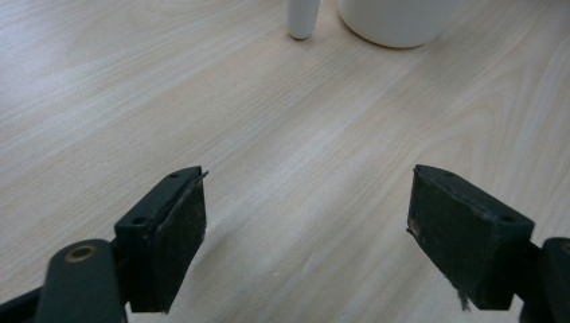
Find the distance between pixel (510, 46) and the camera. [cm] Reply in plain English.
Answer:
Pixel (510, 46) appears at a camera distance of 20 cm.
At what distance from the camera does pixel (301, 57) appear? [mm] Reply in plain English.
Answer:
From where the picture was taken, pixel (301, 57) is about 175 mm away.
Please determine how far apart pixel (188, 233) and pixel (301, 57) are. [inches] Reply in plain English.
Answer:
Pixel (301, 57) lies at a distance from pixel (188, 233) of about 5 in.
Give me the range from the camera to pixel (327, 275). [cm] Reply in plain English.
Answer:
The distance from the camera to pixel (327, 275) is 11 cm.
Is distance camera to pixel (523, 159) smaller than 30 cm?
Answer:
Yes
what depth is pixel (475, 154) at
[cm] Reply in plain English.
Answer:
The z-distance from the camera to pixel (475, 154) is 15 cm.
